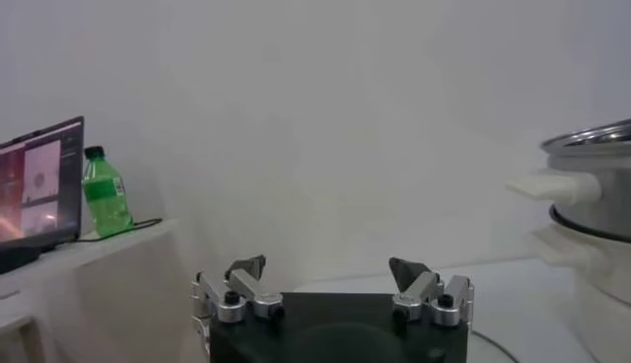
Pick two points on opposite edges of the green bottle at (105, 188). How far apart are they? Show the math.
Real size ≈ 6.6 cm
Opposite edges: (85, 195), (122, 184)
Size in pixels = √((122 - 85)² + (195 - 184)²) = 39 px
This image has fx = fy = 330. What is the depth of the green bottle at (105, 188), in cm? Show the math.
Distance from the camera = focal length × real size / size in pixels = 330 × 6.6 / 39 = 55.8 cm
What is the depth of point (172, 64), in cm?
75.0
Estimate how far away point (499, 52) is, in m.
0.55
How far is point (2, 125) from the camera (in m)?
0.96
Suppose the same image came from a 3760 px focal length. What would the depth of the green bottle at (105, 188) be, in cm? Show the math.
Distance from the camera = focal length × real size / size in pixels = 3760 × 6.6 / 39 = 636.3 cm
